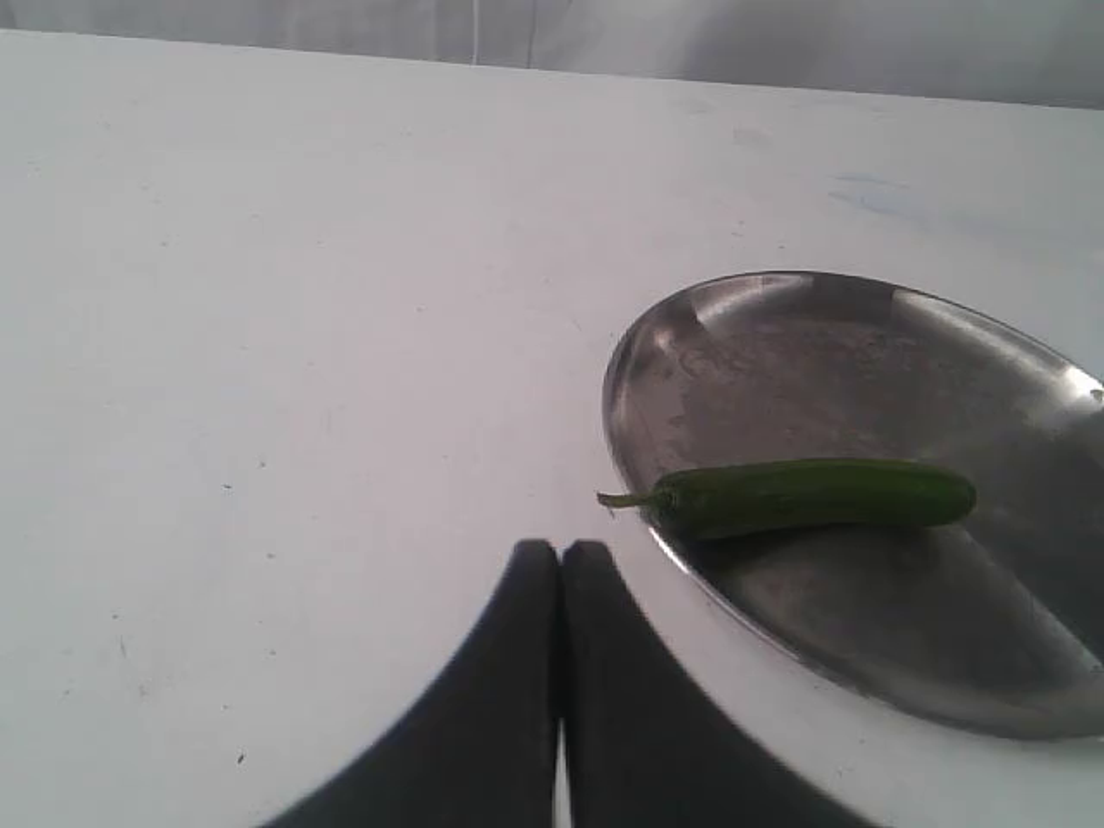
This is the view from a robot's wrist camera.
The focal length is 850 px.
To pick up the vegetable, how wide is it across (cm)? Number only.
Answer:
2.5
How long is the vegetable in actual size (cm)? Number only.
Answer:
13.3
